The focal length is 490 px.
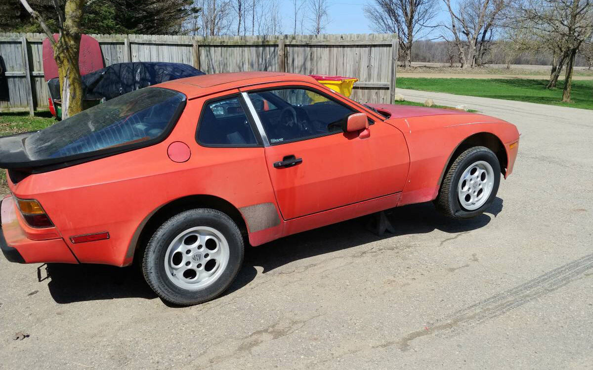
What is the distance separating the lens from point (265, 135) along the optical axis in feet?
12.6

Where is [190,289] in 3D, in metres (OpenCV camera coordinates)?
(-0.78, 0.77, 3.61)

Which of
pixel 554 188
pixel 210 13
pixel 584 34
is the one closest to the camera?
pixel 554 188

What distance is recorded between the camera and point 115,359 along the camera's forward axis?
3047 millimetres

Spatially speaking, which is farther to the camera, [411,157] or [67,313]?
[411,157]

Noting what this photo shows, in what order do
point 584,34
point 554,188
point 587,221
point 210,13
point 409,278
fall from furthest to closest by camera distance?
point 210,13
point 584,34
point 554,188
point 587,221
point 409,278

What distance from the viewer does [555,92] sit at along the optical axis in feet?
100

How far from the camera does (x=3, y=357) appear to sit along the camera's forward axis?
306cm

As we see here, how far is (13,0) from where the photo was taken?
74.6 feet

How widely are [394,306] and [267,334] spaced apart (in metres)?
0.96

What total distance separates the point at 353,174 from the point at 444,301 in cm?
125

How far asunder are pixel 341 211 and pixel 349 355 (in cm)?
148

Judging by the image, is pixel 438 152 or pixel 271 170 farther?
pixel 438 152

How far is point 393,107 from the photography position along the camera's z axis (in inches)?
208

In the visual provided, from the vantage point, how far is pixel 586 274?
4004 mm

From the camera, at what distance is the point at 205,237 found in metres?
3.61

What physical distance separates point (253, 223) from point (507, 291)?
202 centimetres

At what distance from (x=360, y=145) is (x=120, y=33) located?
23.7 meters

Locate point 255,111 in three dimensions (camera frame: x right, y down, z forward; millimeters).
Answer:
(-329, -585, 3916)

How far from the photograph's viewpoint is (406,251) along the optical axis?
455 cm

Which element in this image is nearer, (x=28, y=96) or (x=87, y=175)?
(x=87, y=175)

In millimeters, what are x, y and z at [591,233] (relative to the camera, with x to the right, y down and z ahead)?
(2918, 482, 4867)

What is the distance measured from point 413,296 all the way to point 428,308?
0.64ft
